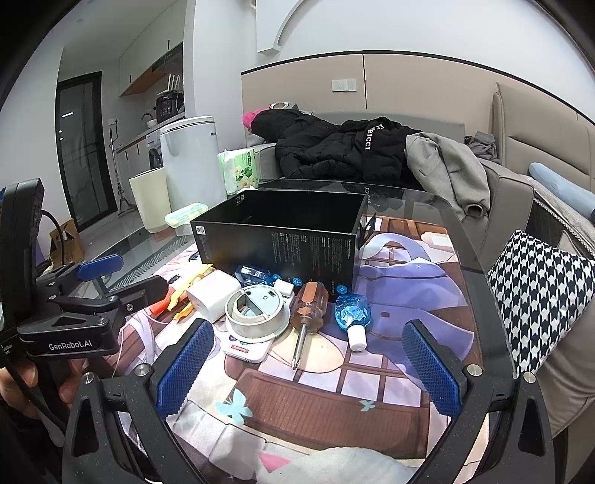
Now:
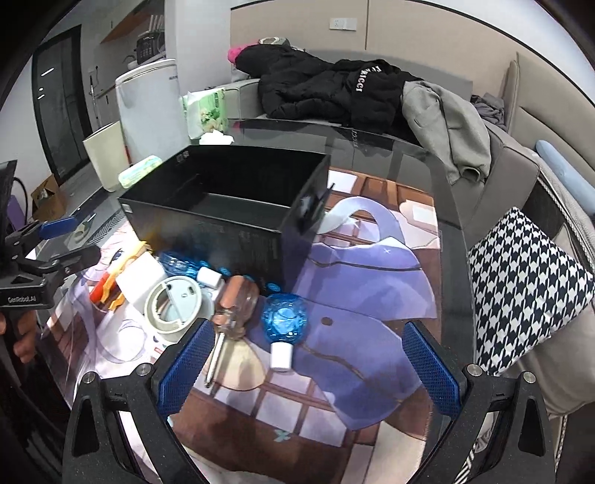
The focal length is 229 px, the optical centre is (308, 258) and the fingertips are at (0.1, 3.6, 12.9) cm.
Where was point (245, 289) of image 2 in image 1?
[320, 291]
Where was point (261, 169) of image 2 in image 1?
[312, 208]
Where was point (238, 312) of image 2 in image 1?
[317, 305]
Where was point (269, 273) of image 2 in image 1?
[340, 275]
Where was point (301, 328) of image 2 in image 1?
[369, 316]
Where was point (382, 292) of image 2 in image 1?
[422, 292]
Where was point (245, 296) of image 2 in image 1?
[320, 296]
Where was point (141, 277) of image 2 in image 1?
[219, 287]
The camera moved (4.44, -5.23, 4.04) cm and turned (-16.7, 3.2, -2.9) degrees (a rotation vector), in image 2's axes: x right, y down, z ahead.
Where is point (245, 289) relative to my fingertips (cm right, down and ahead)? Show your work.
Same point in image 1: (320, 291)
Lens distortion: small
Corrected for the turn = (320, 291) rotated by (16.7, -3.2, 2.9) degrees = (307, 224)
Parallax in y = 224 - 289 = -65 px
Pixels from centre = 224 - 258 = -34 px
Depth = (focal length * move down - pixels from centre * move ahead) / parallax = (229 * (-5.23) - (-34) * 4.04) / (-65) = (-1197.67 - (-137.36)) / (-65) = -1060.31 / (-65) = 16.3 cm
Right of the camera = (x - centre x) * depth / focal length = (245 - 308) * 16.3 / 229 = -4.5 cm
Down from the camera = (y - centre y) * depth / focal length = (289 - 258) * 16.3 / 229 = 2.2 cm
From the fingertips = (right, down, depth) - fingertips = (-4.5, 2.2, 16.3) - (0.1, 3.6, 12.9) = (-4.6, -1.4, 3.4) cm
Between the fingers? no
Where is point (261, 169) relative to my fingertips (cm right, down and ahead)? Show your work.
Same point in image 1: (312, 208)
Lens distortion: too large to triangulate
Depth ~ 23.2 cm
Right of the camera ~ -5.1 cm
Down from the camera ~ -9.6 cm
From the fingertips = (right, down, depth) - fingertips = (-5.1, -9.6, 23.2) - (0.1, 3.6, 12.9) = (-5.2, -13.2, 10.3) cm
Between the fingers? no
